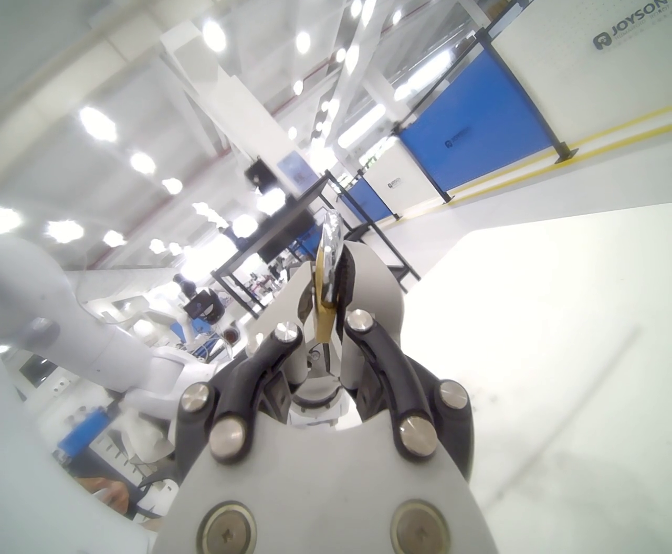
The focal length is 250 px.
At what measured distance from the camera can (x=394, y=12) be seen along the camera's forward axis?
3.958m

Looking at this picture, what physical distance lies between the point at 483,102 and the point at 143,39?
3.073 m

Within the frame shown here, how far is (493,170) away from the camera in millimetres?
2454

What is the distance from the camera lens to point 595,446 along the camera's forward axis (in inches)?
7.69

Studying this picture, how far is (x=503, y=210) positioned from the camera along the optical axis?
1993 millimetres

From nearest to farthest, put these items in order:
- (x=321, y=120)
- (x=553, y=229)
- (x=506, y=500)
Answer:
(x=506, y=500) < (x=553, y=229) < (x=321, y=120)

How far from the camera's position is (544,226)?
0.486 metres

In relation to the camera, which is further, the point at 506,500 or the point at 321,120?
the point at 321,120

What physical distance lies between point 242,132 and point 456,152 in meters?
2.536

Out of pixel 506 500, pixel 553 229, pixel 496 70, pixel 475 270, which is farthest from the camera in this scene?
pixel 496 70

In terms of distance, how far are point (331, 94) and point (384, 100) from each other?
110.0cm

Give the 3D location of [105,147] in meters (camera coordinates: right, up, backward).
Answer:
(-2.922, 1.506, -3.005)

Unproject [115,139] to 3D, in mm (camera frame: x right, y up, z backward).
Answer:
(-2785, 1611, -3014)

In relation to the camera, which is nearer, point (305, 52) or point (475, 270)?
point (475, 270)

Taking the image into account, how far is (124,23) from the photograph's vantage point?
193.4 centimetres

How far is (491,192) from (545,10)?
1390 millimetres

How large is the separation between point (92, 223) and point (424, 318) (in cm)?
532.0

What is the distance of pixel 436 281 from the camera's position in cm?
63.4

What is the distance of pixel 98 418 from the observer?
2215 mm

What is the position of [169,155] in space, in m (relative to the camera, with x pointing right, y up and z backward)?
(-2.633, 1.764, -3.903)

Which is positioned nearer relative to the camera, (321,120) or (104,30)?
(104,30)

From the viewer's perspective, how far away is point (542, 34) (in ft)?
4.661

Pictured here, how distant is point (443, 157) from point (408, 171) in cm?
63.4
